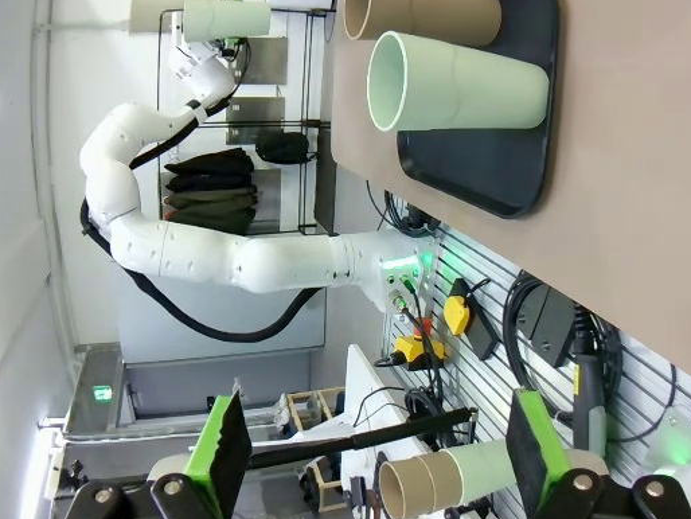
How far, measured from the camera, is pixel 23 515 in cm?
244.6

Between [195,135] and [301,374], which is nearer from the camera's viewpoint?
[195,135]

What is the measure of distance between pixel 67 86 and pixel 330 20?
245.9cm

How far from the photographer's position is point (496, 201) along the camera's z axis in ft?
1.700

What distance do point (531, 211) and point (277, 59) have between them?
4.067m

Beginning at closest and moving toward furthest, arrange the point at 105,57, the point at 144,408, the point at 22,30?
the point at 22,30, the point at 105,57, the point at 144,408

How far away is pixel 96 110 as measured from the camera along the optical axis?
12.593 ft

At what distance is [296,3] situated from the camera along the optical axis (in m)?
3.815

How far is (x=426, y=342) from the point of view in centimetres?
93.4

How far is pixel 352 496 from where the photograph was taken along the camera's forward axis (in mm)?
1388

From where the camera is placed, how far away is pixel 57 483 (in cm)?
295.7

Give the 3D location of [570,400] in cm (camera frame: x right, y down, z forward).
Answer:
(31.4, 19.7, 61.0)

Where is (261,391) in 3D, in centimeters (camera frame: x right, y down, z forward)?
(-91.8, 143.1, 507.7)

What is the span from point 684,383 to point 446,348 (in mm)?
542

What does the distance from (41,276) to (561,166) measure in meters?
4.275

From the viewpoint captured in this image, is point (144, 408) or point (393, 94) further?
point (144, 408)

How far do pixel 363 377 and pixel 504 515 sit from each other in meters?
0.582

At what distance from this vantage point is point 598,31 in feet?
1.136

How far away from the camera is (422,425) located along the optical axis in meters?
0.691

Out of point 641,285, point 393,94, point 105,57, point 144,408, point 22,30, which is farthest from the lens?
point 144,408

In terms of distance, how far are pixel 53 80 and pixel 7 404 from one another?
2.798 meters

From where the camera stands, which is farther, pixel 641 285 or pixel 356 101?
pixel 356 101

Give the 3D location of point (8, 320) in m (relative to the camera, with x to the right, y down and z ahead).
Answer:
(-2.381, 0.417, 2.828)
